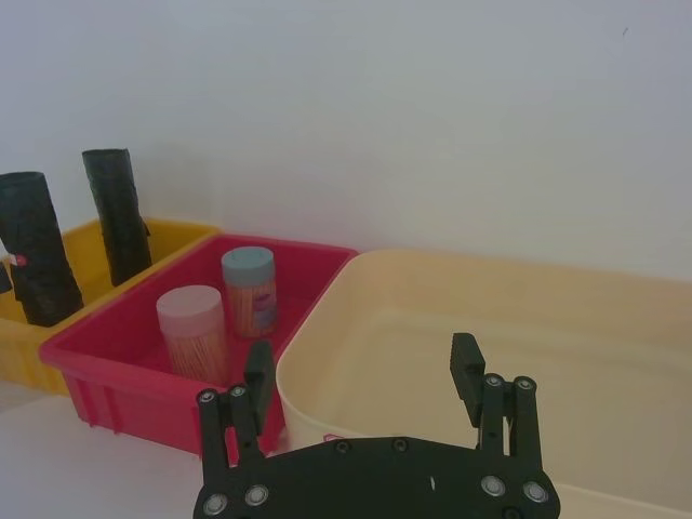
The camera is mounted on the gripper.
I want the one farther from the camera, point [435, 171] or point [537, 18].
Point [435, 171]
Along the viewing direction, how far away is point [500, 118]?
37.5 cm
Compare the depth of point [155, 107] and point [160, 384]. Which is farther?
Point [155, 107]
